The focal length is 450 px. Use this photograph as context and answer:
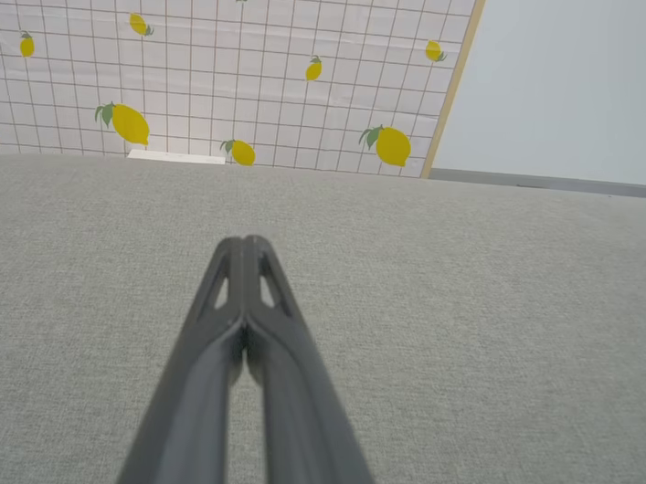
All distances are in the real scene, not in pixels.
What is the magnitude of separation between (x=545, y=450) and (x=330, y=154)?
0.829m

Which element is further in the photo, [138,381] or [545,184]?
[545,184]

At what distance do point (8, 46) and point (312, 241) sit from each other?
0.841m

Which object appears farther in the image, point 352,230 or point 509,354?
point 352,230

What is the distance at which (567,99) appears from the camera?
1.226m

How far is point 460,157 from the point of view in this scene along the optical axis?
4.194 feet

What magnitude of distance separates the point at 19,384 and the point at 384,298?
242mm

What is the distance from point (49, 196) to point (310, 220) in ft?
0.798

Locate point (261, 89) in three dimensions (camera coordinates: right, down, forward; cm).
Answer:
(-12.7, -32.3, 91.9)

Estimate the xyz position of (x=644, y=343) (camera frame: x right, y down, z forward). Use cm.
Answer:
(21.6, 6.9, 35.1)

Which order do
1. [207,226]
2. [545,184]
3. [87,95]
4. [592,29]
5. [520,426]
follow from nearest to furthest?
[520,426] < [207,226] < [87,95] < [592,29] < [545,184]

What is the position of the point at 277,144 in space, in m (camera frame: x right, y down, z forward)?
(-0.102, -0.222, 0.997)

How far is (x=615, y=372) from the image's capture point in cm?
32.4

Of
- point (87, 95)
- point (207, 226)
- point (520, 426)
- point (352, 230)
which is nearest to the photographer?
point (520, 426)

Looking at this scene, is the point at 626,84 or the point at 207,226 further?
the point at 626,84

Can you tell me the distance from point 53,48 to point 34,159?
1.697 feet

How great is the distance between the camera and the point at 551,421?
283 millimetres

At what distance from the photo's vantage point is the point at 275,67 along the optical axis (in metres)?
0.897

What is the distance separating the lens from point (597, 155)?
1339 mm

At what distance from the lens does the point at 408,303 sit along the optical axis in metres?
0.336

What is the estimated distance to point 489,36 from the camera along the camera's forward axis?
1.097 meters

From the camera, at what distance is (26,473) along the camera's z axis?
19.2 cm

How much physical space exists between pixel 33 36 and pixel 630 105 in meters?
1.427
